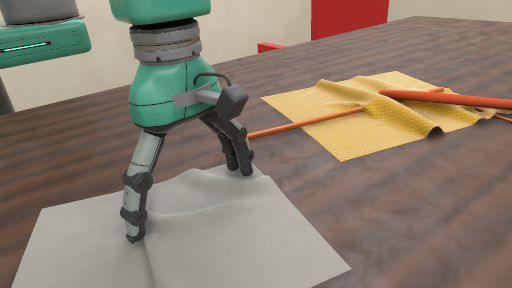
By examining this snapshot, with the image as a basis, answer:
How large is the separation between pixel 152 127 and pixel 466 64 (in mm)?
746

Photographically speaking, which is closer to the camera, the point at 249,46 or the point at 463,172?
the point at 463,172

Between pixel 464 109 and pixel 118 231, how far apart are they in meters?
0.53

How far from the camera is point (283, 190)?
15.51 inches

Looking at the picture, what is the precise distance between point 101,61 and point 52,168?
1.76 meters

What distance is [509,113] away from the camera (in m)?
0.53

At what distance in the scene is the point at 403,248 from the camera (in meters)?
0.30

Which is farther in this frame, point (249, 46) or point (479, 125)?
point (249, 46)

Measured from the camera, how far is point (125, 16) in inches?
10.58

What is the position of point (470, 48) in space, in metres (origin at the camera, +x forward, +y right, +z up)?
(0.888, 0.551, 0.245)

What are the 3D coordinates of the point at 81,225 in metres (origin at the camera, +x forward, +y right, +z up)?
(0.362, -0.183, -0.085)

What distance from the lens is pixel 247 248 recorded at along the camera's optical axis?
1.038ft

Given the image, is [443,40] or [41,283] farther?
[443,40]

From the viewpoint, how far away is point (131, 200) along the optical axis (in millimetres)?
313

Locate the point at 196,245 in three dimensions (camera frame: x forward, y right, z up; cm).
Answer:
(32.4, -5.6, -9.5)

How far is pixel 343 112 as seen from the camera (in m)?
0.56

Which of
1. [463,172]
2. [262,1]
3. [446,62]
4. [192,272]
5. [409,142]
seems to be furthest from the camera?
[262,1]

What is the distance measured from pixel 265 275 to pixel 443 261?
14.9 centimetres

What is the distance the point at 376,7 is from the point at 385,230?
4.896ft

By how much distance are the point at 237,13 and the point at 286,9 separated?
0.46 m

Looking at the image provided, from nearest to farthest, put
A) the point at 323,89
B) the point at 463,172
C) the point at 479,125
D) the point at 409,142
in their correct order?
the point at 463,172
the point at 409,142
the point at 479,125
the point at 323,89

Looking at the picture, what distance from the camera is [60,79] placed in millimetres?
1939

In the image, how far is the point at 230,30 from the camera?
8.097ft
